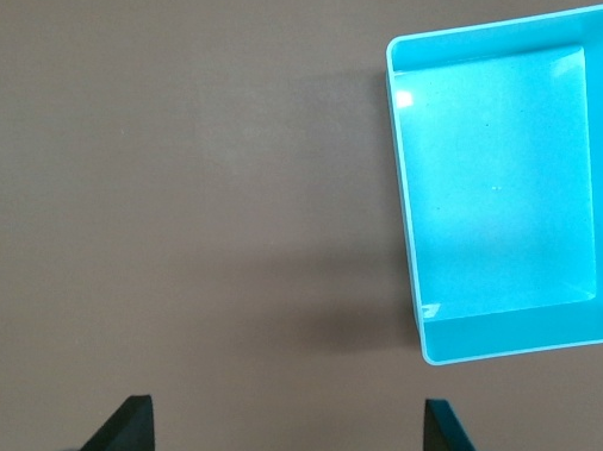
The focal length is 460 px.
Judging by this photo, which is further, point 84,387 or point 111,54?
point 84,387

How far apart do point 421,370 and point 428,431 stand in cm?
45.2

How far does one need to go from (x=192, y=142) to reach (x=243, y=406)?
33.4 cm

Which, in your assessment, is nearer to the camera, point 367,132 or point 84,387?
point 367,132

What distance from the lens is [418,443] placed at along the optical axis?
1.873 feet

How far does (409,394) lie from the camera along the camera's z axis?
0.564 m

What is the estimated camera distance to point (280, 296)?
1.840 feet

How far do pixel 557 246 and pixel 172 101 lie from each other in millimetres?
480

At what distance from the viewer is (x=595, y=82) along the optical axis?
19.11 inches

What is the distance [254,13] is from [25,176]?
333 mm

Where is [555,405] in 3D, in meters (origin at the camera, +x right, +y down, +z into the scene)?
(0.319, 0.226, 0.551)

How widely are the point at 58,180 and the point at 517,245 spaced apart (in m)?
0.551

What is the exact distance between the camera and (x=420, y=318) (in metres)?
0.456

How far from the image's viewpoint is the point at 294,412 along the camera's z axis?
22.78 inches

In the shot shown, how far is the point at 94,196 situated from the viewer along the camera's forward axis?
564 millimetres

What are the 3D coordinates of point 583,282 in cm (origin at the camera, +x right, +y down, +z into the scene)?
(33.6, 6.8, 52.9)

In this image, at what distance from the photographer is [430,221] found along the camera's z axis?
1.757ft

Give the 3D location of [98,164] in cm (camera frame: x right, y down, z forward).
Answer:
(-24.0, -7.1, 55.8)

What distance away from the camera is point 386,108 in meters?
0.524

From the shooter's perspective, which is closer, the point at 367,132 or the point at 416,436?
the point at 367,132

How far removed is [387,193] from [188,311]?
282 mm
